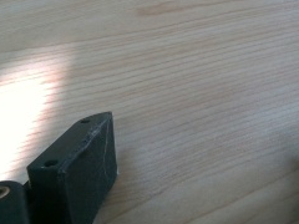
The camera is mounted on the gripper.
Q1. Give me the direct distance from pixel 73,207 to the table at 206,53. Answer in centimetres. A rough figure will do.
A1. Roughly 9 centimetres.

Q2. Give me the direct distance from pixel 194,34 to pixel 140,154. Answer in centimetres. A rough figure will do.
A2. Roughly 7 centimetres.

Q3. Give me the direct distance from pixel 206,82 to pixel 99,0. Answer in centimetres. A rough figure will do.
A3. Roughly 8 centimetres.

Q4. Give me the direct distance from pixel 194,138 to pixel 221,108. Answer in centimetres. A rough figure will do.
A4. Roughly 2 centimetres.

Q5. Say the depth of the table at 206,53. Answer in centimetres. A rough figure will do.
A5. Maybe 13 centimetres.

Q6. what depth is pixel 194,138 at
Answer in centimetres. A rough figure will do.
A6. About 11 centimetres.

